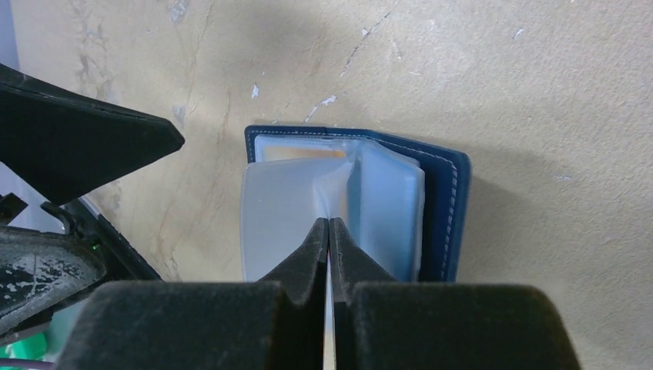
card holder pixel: (443, 185)
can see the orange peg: no
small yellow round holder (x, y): not in view
